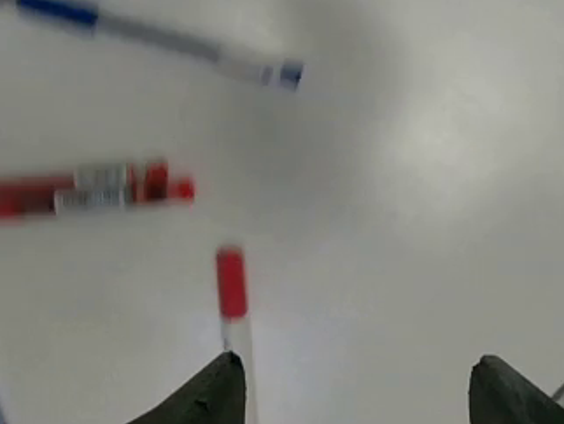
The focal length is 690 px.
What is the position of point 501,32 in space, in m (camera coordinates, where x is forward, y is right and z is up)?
(0.290, 0.093, 0.076)

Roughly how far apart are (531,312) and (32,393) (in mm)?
246

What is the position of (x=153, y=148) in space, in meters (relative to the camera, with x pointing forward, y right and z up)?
(0.310, -0.055, 0.027)

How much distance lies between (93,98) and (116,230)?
0.189ft

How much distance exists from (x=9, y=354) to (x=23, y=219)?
69 millimetres

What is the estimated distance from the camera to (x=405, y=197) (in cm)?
31.1

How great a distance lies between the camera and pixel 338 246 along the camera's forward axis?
0.318 metres

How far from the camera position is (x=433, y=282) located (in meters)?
0.321

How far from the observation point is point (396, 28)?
0.292 metres

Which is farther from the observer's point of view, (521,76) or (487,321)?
(487,321)

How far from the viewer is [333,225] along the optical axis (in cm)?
31.6

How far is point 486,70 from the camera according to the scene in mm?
294

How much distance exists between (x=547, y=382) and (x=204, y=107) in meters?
0.214

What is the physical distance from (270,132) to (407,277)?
9.2cm

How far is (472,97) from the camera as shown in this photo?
298 mm

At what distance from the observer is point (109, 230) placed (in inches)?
12.63

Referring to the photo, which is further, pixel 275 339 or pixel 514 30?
pixel 275 339

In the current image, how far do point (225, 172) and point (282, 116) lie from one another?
0.036 m

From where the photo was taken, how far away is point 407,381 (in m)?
0.335

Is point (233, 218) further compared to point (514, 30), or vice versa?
point (233, 218)

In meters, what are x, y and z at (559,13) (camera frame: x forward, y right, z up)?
(0.287, 0.118, 0.085)
